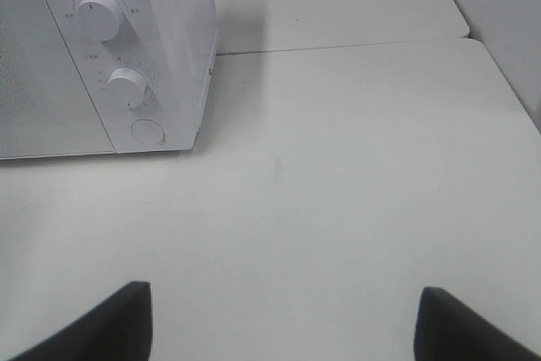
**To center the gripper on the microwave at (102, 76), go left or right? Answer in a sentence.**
The answer is left.

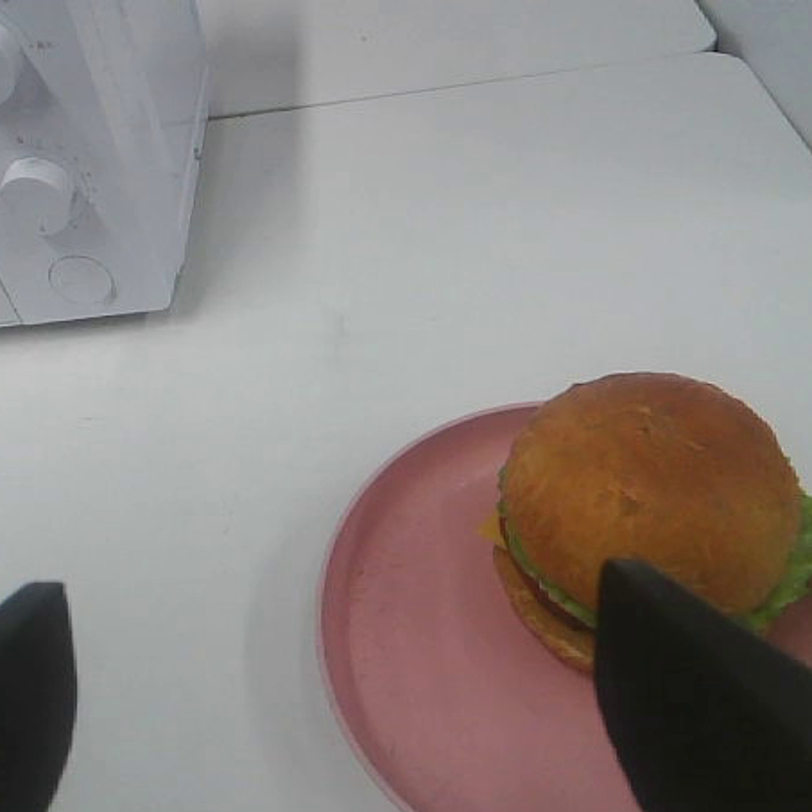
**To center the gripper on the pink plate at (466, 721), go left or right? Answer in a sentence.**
The answer is right.

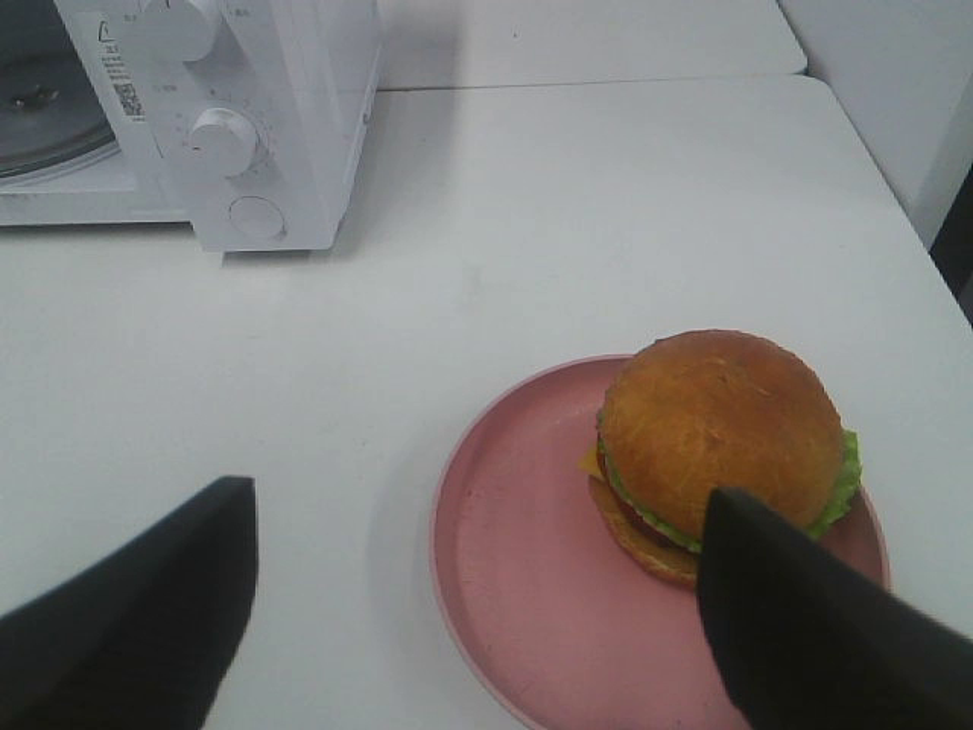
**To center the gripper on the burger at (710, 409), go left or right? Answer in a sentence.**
The answer is right.

